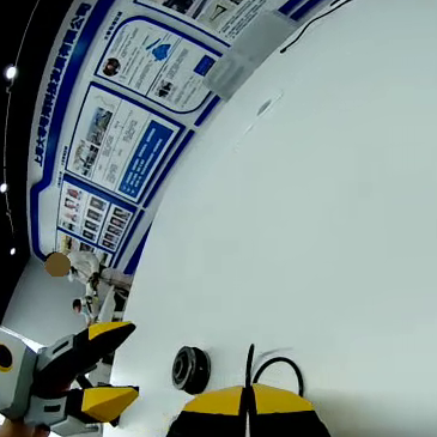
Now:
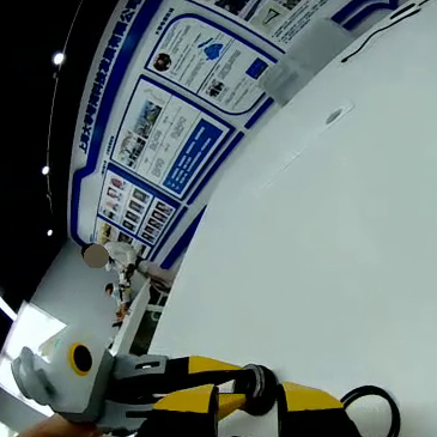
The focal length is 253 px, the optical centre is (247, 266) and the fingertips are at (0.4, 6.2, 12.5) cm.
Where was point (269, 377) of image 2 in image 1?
[201, 358]
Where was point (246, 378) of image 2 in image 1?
[181, 360]
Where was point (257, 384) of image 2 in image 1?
[189, 364]
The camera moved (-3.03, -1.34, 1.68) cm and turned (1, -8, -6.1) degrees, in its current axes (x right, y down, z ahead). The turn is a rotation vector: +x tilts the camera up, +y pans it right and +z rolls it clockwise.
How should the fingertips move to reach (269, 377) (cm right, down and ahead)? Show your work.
In image 1: (201, 358)
Lens distortion: too large to triangulate
Depth ≈ 18.6 cm
Right of the camera ≈ 1.7 cm
Down from the camera ≈ 8.8 cm
Offset = (right, down, depth) - fingertips = (1.7, 8.8, 18.6) - (0.4, 6.2, 12.5) = (1.3, 2.6, 6.1) cm
Between the fingers? no
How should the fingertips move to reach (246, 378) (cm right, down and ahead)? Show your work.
In image 1: (181, 360)
Lens distortion: too large to triangulate
Depth ≈ 19.3 cm
Right of the camera ≈ -0.2 cm
Down from the camera ≈ 9.2 cm
Offset = (right, down, depth) - fingertips = (-0.2, 9.2, 19.3) - (0.4, 6.2, 12.5) = (-0.6, 3.0, 6.8) cm
Between the fingers? no
